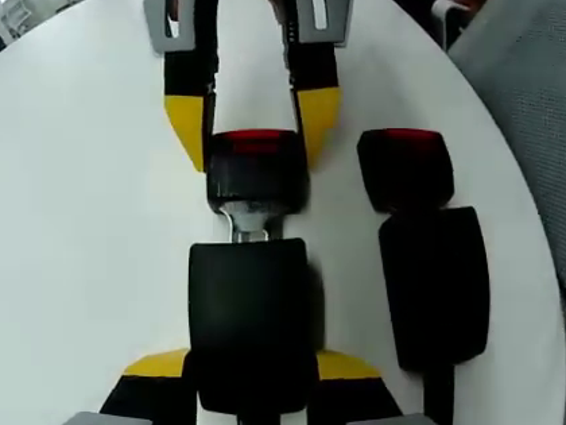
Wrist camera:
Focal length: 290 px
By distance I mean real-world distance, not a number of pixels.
### Between point (209,239) and point (247,315), what's the distance?
approx. 2.4 inches

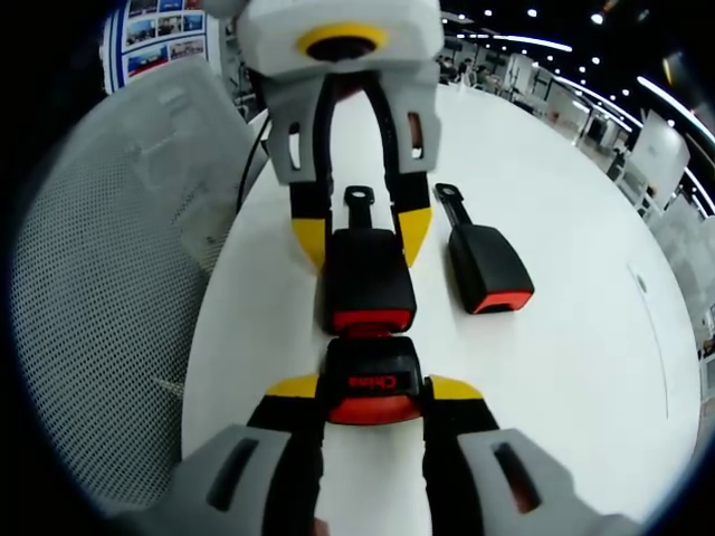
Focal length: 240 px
### Between point (509,413) and point (207,373), what's the distance?
approx. 8.0 inches

